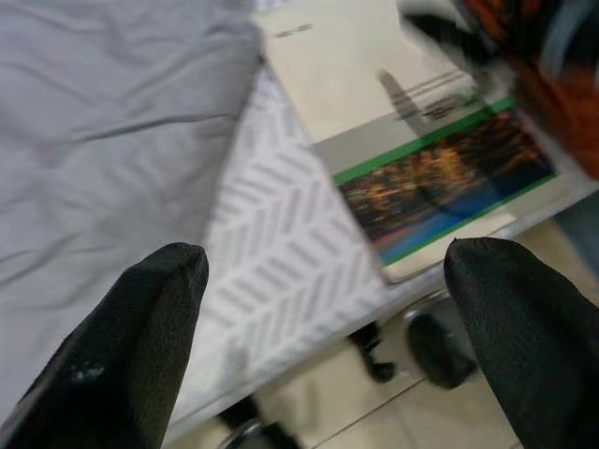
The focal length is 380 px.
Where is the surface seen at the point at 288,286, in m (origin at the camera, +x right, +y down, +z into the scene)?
(-0.010, 0.047, 0.294)

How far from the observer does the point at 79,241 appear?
25.1cm

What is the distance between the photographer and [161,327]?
7.0 cm

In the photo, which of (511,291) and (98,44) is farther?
(98,44)

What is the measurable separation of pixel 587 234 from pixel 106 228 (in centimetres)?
91.0

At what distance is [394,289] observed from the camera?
0.315 m

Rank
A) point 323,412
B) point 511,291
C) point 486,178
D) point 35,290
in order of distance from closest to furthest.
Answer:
point 511,291, point 35,290, point 486,178, point 323,412

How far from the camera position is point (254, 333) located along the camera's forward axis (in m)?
0.285

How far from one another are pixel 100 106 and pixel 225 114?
0.092 m

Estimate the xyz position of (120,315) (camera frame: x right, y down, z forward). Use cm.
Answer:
(-3.1, 1.5, 6.4)

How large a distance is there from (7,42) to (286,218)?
0.828ft

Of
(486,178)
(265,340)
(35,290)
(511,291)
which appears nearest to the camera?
(511,291)

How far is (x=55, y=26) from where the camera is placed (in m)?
0.294

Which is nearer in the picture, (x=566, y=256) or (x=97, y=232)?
(x=97, y=232)

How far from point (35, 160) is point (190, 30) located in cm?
15.5

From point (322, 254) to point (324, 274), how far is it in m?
0.016

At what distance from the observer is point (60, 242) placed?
0.249m

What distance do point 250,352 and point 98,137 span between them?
7.50 inches

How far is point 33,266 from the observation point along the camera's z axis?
245 mm

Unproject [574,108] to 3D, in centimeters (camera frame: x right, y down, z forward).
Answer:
(22.6, -9.8, 30.8)

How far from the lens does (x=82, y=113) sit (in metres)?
0.278

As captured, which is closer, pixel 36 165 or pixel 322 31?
pixel 36 165

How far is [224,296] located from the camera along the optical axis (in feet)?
0.928
